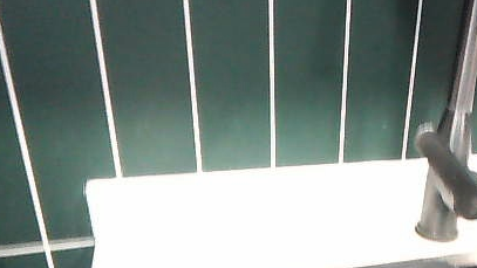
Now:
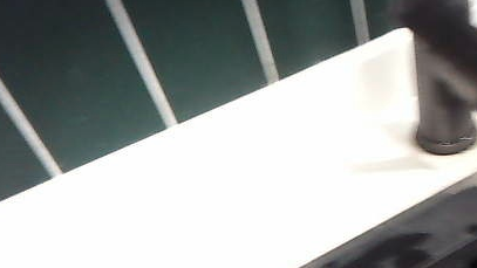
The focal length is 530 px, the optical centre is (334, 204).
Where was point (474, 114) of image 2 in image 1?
[456, 221]
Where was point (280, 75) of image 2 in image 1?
[344, 160]
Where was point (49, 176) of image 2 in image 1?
[196, 170]
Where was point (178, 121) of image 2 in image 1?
[277, 165]
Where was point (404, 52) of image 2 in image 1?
[423, 172]
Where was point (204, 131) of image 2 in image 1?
[289, 178]
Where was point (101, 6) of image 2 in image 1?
[264, 92]
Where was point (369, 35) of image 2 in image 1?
[405, 156]
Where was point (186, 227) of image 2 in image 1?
[257, 231]
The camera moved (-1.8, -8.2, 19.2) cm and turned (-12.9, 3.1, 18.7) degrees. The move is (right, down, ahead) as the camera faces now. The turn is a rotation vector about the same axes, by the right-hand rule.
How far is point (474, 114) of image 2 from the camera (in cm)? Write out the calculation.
In image 1: (456, 221)
Lens distortion: small
Corrected for the turn = (456, 221) rotated by (12.9, -3.1, -18.7) degrees = (409, 67)
Shift in x = 409 - 474 = -65 px
Pixels from centre = 409 - 334 = 75 px
Depth = (focal length * move right - pixels from centre * move ahead) / shift = (530 * (-1.8) - 75 * 19.2) / (-65) = (-954 - 1440) / (-65) = -2394 / (-65) = 36.8 cm
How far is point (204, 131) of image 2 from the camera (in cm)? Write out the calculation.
In image 1: (289, 178)
Lens distortion: small
Corrected for the turn = (289, 178) rotated by (12.9, -3.1, -18.7) degrees = (232, 78)
Shift in y = 78 - 131 = -53 px
Pixels from centre = 78 - 204 = -126 px
Depth = (focal length * move down - pixels from centre * move ahead) / shift = (530 * (-8.2) - (-126) * 19.2) / (-53) = (-4346 - (-2419.2)) / (-53) = -1926.8 / (-53) = 36.4 cm
